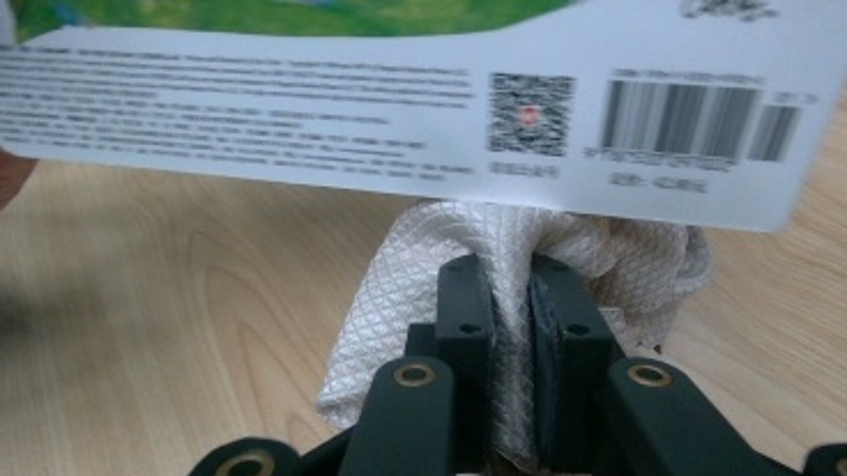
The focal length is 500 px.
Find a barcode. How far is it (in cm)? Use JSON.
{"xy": [684, 120], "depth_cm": 9.1}
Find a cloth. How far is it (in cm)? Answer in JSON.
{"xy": [641, 260], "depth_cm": 11.3}
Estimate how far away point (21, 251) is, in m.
0.252
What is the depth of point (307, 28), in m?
0.096
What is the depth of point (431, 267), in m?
0.106
